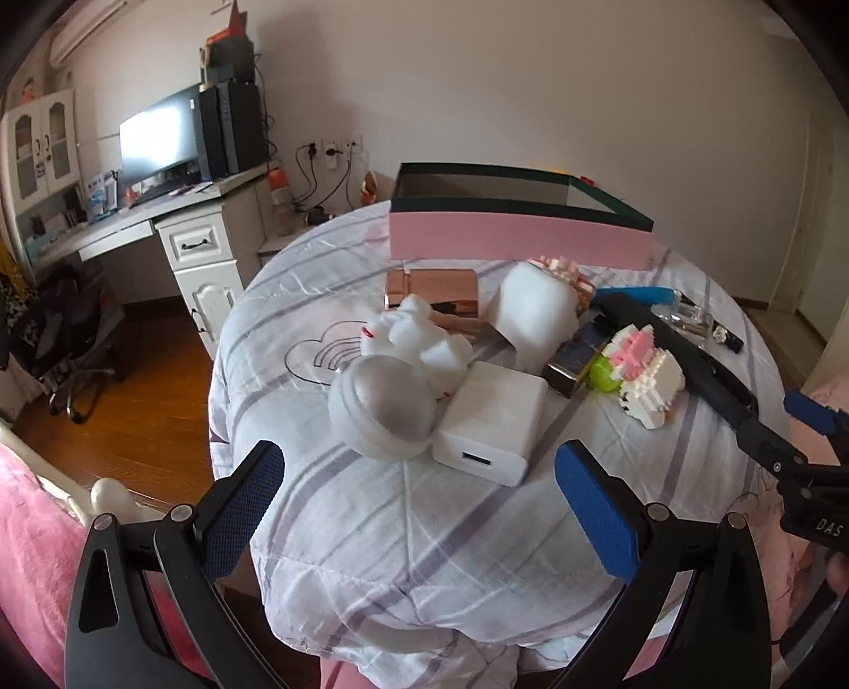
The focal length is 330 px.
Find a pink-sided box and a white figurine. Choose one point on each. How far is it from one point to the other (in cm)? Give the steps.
Pink-sided box: pixel (449, 209), depth ≈ 26.6 cm
White figurine: pixel (405, 333), depth ≈ 14.1 cm
Gap across the image ≈ 12.0 cm
Depth gap = 26.6 - 14.1 = 12.5 cm
Straight-line distance = √(gap across the image² + depth gap²) = √(12.0² + 12.5²) = 17.3 cm
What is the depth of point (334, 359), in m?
0.185
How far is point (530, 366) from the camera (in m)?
0.169
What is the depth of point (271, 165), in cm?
111.6
